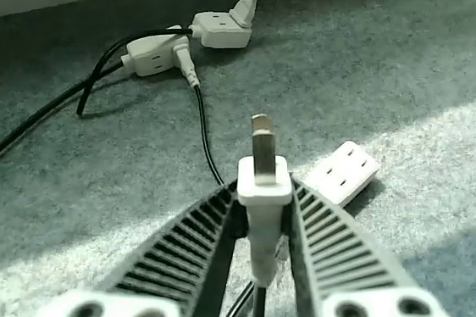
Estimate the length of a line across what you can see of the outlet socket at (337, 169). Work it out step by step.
Real size ≈ 3.1 cm
Edges: (326, 158), (359, 191)
Apparent size = √((359 − 326)² + (191 − 158)²) = 47 px
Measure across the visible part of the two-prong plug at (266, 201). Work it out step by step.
Real size ≈ 1.5 cm
Edges: (239, 201), (290, 201)
Apparent size = 290 − 239 = 51 px
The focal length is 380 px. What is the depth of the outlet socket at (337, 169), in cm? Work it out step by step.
Depth = focal length × real size / apparent size = 380 × 3.1 / 47 = 25.1 cm
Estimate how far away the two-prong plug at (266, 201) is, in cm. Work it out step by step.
Depth = focal length × real size / apparent size = 380 × 1.5 / 51 = 11.2 cm
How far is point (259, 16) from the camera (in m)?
0.392
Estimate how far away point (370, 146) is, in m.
0.298
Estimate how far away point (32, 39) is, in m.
0.353
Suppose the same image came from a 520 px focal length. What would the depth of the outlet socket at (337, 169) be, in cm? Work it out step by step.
Depth = focal length × real size / apparent size = 520 × 3.1 / 47 = 34.3 cm
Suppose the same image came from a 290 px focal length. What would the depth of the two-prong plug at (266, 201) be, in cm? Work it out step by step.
Depth = focal length × real size / apparent size = 290 × 1.5 / 51 = 8.5 cm
